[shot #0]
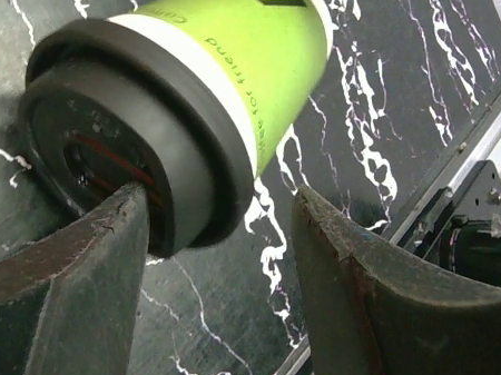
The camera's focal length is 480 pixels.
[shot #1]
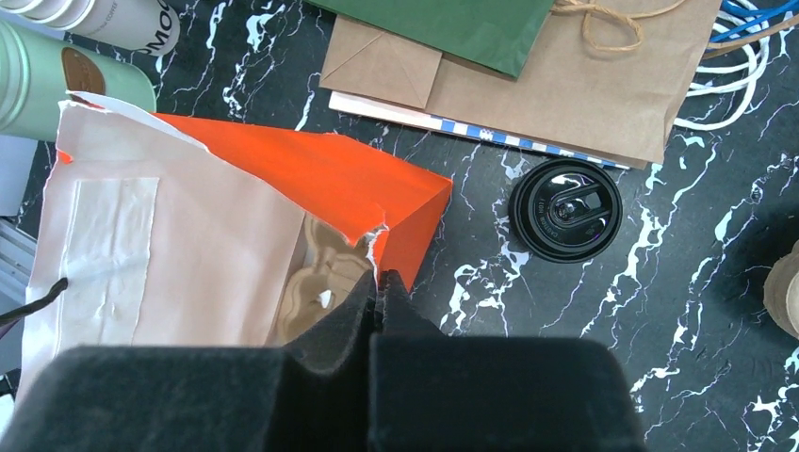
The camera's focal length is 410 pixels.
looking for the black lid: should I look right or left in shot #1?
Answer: Right.
